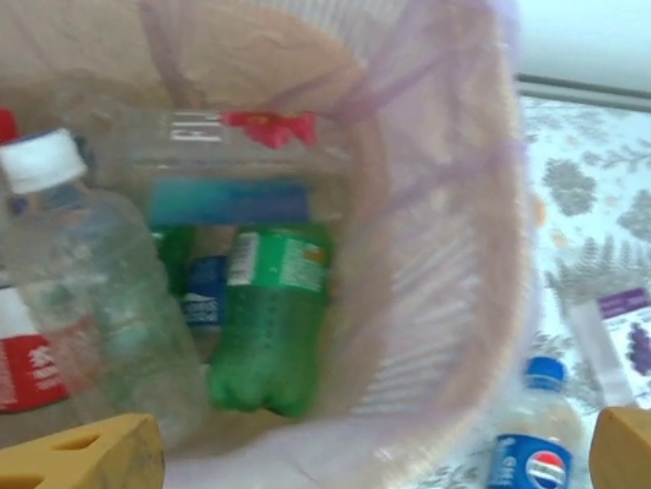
How far does the green bottle at pixel <267, 322> lie from the point of view of this shot?
Answer:
Looks like 31.9cm.
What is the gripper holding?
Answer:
Nothing
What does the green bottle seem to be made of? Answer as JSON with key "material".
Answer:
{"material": "plastic"}
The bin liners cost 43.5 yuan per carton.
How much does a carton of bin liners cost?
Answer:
43.5 yuan
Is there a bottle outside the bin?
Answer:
Yes, there is
Looking at this photo, what's the depth of the bin at pixel <479, 243>?
Answer:
16.8cm.
